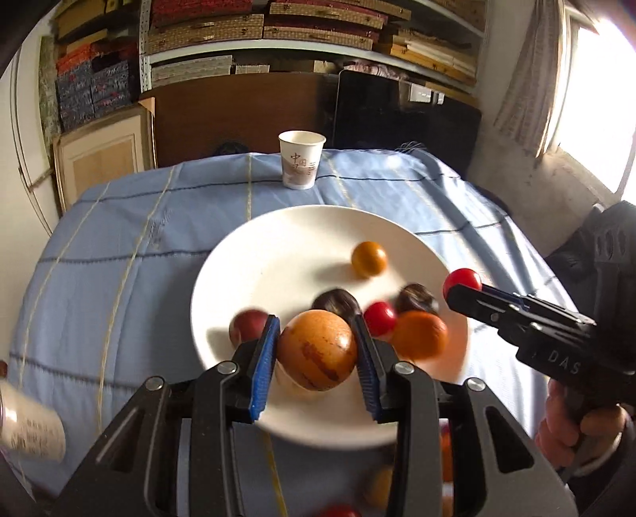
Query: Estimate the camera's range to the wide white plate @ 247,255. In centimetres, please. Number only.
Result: 24.8
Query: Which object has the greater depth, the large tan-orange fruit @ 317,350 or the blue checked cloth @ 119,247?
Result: blue checked cloth
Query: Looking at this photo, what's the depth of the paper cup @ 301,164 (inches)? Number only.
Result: 13.9
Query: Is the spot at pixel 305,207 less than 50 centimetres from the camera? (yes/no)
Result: Yes.
